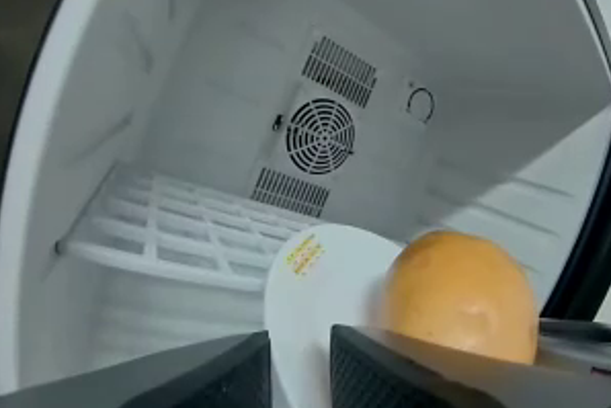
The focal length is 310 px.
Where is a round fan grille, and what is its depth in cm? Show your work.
Pixel: (320, 138)
Edges: (312, 175), (327, 98)
Size in pixels = √((327 - 312)² + (175 - 98)²) = 78 px
Physical size ≈ 8.0 cm
Depth = focal length × physical size / size in pixels = 310 × 8.0 / 78 = 31.8 cm
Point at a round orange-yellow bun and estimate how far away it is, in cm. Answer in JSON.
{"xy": [462, 298], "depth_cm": 11.6}
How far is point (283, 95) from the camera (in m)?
0.296
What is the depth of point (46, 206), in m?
0.073
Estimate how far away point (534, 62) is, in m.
0.240
